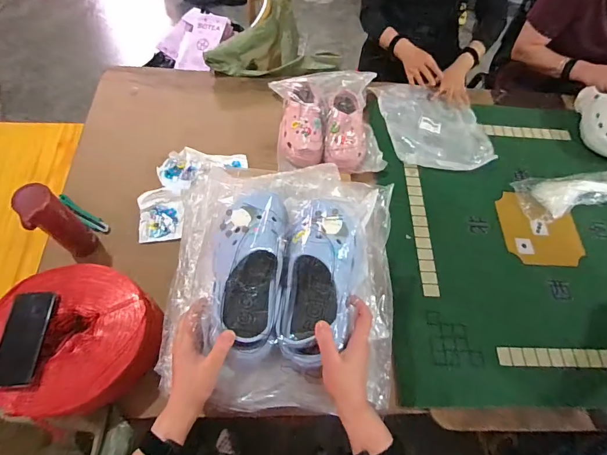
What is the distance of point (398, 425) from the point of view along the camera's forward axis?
1.494 metres

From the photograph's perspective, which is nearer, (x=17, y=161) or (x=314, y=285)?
(x=314, y=285)

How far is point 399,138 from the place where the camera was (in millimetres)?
1044

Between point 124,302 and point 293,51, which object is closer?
point 124,302

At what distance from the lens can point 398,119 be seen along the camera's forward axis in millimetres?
1105

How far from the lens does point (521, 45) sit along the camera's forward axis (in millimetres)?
1359

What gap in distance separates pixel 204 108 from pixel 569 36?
1.310 metres

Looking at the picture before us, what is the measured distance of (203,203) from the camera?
2.001 ft

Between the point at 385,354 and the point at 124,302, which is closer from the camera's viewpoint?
the point at 385,354

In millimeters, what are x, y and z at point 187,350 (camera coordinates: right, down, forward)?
(-153, 163, 484)

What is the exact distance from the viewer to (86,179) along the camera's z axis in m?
1.011

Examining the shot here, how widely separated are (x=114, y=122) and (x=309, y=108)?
571mm

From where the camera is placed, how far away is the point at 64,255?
0.900 meters

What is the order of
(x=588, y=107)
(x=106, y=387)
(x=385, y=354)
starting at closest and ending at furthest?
(x=385, y=354)
(x=106, y=387)
(x=588, y=107)

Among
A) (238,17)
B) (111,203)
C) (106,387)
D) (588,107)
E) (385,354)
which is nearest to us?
(385,354)

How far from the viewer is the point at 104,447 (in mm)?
689

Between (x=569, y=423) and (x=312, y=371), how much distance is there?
26.46 inches

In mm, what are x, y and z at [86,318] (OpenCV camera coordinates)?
(-403, 170, 681)

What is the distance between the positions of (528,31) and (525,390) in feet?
4.049

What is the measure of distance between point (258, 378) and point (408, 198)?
66.2cm

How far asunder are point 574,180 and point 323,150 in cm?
70.7

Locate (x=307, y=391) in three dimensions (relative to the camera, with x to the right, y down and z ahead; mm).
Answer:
(6, 239, 532)

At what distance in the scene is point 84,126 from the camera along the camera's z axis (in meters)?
1.024
